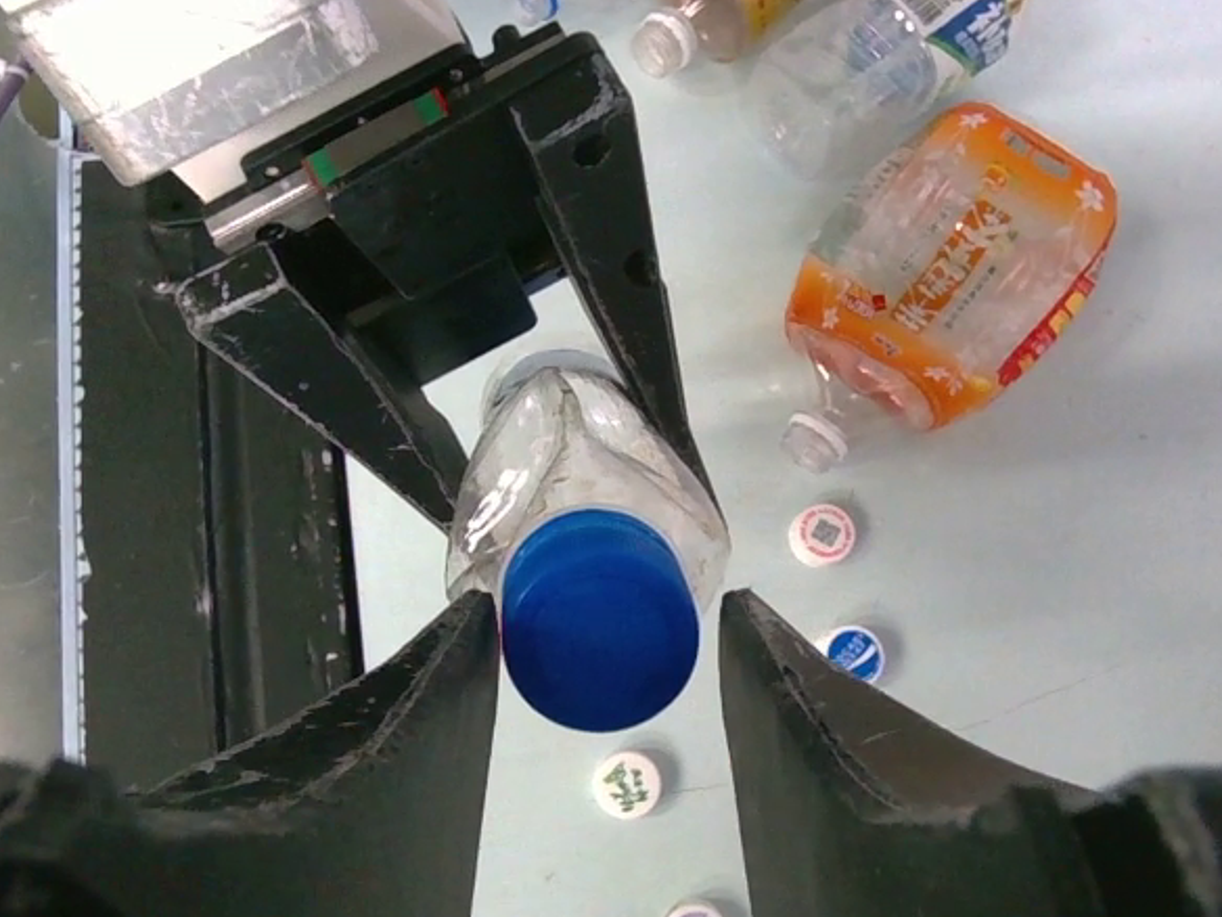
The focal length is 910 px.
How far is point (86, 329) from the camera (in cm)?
44.5
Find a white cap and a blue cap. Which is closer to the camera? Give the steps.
White cap: at (624, 784), depth ≈ 39.5 cm
Blue cap: at (593, 599), depth ≈ 13.3 cm
Comparison: 13.3 < 39.5
Answer: blue cap
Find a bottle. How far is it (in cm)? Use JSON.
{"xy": [586, 537], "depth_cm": 13.7}
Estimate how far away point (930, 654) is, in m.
0.424
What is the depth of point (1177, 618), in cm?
43.3
